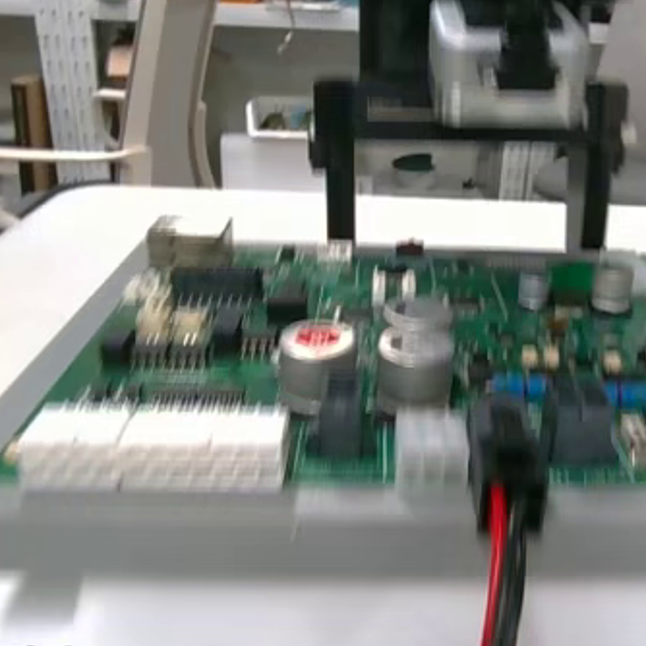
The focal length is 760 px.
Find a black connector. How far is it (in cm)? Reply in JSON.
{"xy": [501, 438], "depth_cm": 14.8}
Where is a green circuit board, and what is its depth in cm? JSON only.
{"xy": [492, 325], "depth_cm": 22.6}
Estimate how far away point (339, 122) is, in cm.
27.3
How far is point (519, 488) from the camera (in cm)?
14.6
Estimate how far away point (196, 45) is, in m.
1.38
